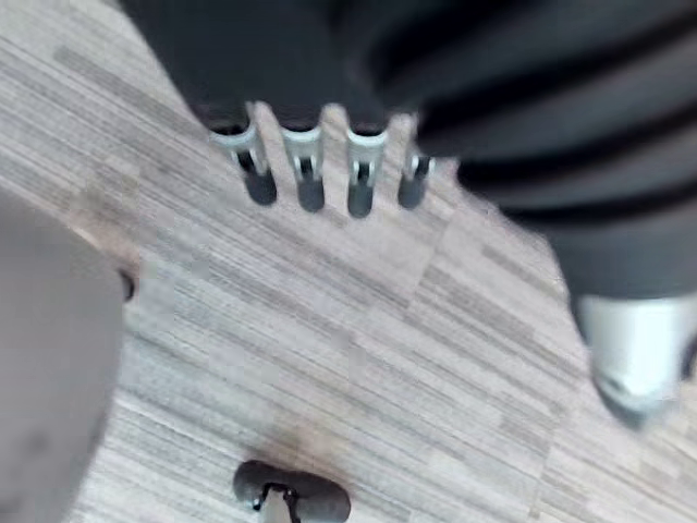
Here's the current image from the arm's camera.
Need depth of pixel (599, 138) from the camera. In inches, please. 3.8 inches
Can you tell how far pixel (168, 408) is from the camera? In inches, please. 19.7 inches
Along the viewing direction, how far away is pixel (514, 242)? In inches, please. 28.1 inches
Need depth of pixel (234, 490) from the camera. In inches, please. 19.5 inches
